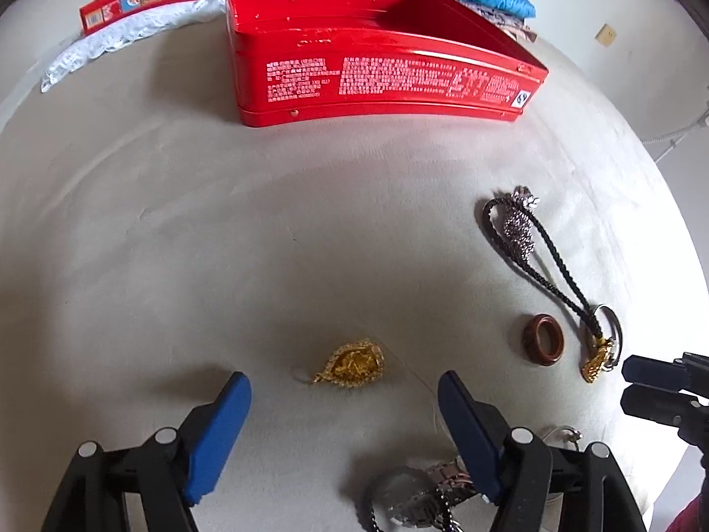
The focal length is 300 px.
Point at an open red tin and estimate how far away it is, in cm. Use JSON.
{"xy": [372, 63], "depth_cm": 13.5}
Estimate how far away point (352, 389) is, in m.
0.123
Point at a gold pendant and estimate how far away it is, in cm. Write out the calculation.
Pixel: (355, 364)
Endpoints: (313, 375), (384, 357)
Span in pixels = sqrt((384 - 313)**2 + (375 - 357)**2) = 73 px
Physical span ~ 3.1 cm
Distance = focal length * physical span / span in pixels = 300 * 3.1 / 73 = 12.7 cm
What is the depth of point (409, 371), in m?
0.129
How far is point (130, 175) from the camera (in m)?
0.138
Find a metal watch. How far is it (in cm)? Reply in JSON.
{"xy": [421, 492], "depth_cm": 10.1}
